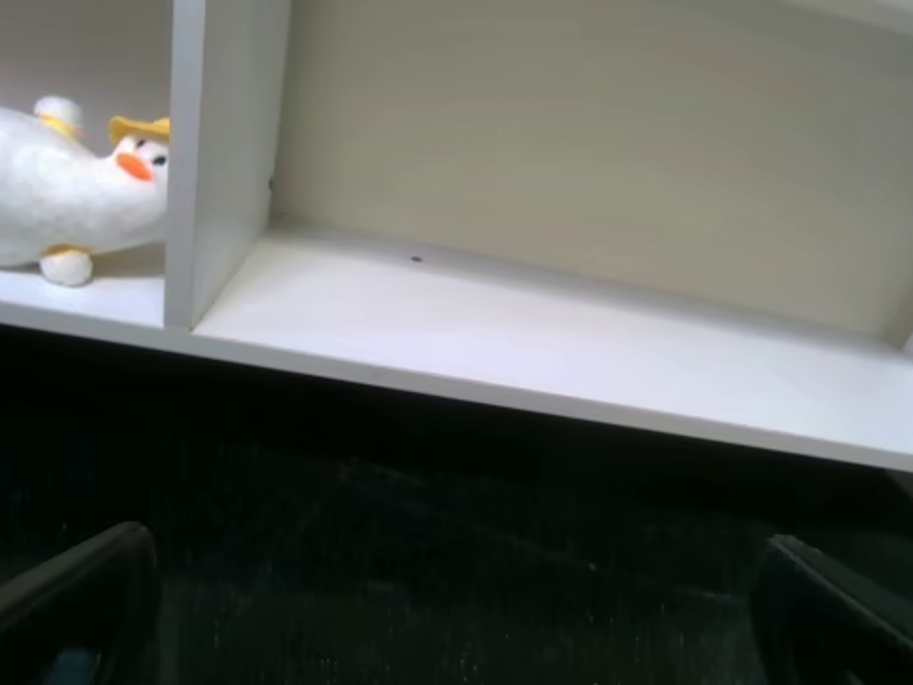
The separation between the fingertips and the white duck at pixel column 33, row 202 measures 28 cm.
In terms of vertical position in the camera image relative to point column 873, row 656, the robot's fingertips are further up.
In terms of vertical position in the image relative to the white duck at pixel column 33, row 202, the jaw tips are further down.
